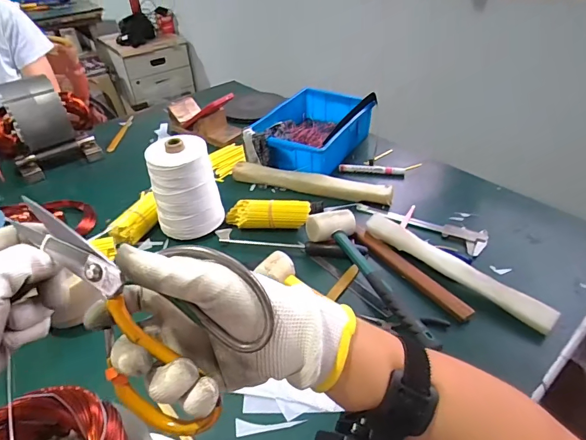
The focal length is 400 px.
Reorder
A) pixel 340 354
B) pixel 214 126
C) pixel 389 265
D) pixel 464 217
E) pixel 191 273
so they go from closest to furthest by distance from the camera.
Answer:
pixel 191 273, pixel 340 354, pixel 389 265, pixel 464 217, pixel 214 126

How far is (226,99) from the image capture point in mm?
975

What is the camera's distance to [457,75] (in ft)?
4.260

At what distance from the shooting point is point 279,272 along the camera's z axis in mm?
589

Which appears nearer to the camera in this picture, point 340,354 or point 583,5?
point 340,354

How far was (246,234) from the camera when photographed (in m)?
0.736

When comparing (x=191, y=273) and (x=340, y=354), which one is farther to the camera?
(x=340, y=354)

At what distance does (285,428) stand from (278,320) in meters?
0.281

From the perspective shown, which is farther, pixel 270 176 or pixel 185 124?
pixel 185 124

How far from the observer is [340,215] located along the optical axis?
67.9 centimetres

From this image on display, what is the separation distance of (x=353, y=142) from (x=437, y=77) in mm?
658

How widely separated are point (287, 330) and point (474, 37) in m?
1.242

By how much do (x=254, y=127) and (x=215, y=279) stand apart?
71.5cm

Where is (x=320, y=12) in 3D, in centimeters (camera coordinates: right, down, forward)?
(13.1, -101.3, 194.6)

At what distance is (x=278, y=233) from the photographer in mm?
743

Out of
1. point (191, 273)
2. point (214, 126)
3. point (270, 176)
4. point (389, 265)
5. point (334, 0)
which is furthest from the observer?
point (334, 0)

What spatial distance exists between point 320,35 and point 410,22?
621 mm

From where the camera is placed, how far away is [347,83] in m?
1.970

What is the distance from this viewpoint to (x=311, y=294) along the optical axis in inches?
10.30

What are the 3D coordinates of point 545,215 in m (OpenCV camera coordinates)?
(0.440, -0.008, 0.702)

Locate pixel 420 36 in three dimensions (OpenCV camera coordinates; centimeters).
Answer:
(46.1, -66.6, 145.4)

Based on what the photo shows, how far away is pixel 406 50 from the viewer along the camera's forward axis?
1.575 meters

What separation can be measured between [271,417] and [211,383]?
0.899 feet
